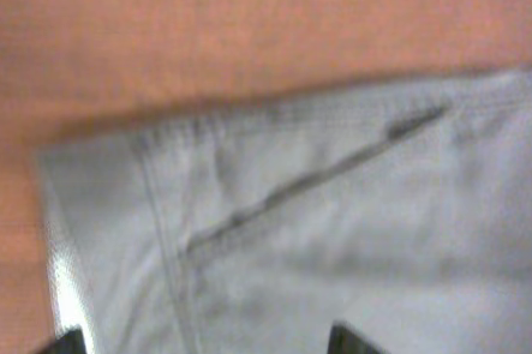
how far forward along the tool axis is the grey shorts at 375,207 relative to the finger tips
~107 millimetres
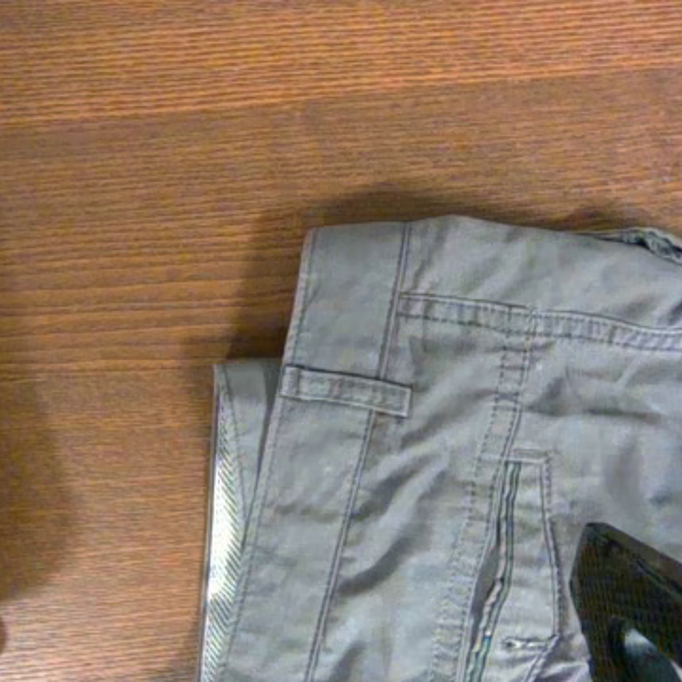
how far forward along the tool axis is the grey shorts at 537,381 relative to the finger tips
~132 millimetres
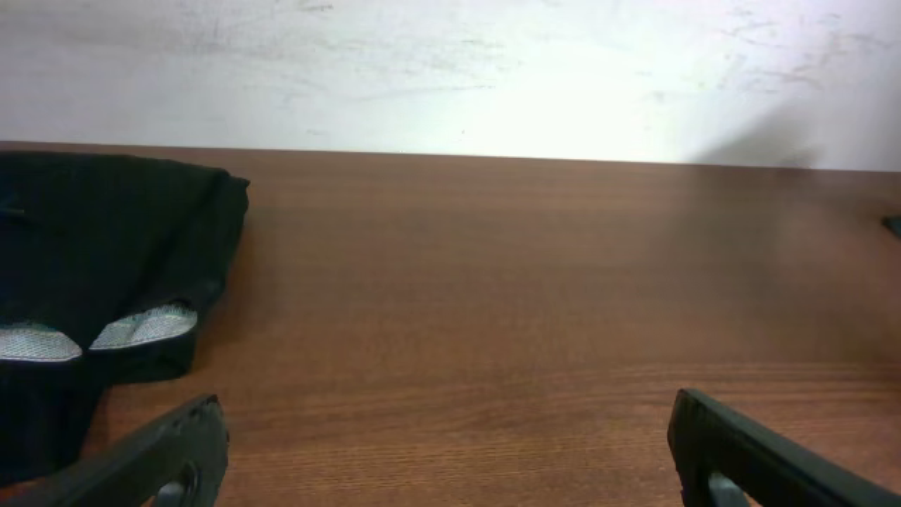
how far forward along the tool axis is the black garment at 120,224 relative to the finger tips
~222 millimetres
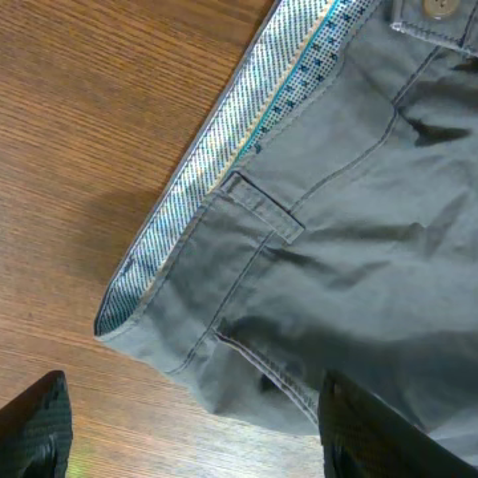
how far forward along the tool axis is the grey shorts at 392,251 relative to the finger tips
~119 millimetres
